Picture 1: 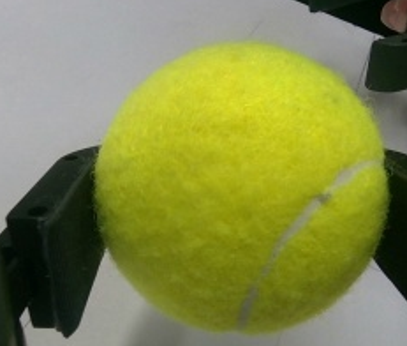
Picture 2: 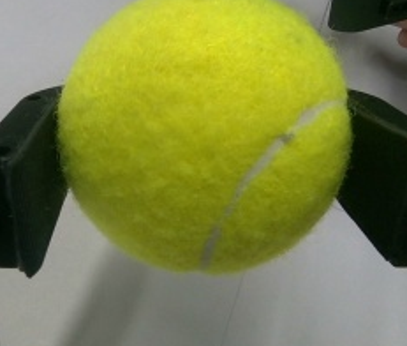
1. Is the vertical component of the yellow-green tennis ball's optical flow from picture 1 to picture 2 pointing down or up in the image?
up
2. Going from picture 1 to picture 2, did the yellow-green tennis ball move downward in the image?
no
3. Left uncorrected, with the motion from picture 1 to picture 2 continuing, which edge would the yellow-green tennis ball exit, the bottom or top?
top
